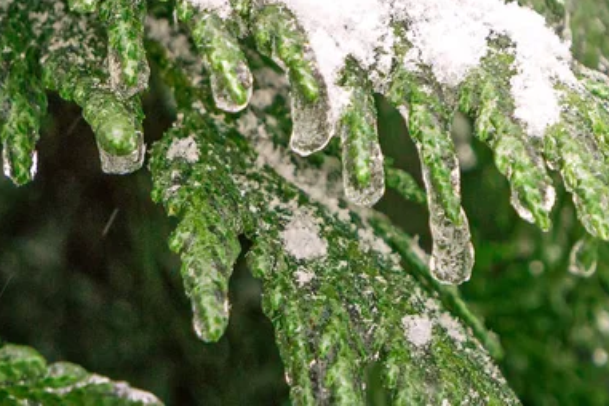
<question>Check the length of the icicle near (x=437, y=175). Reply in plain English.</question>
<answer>The real-world length of the icicle near (x=437, y=175) comes to approximately 1.3 inches.</answer>
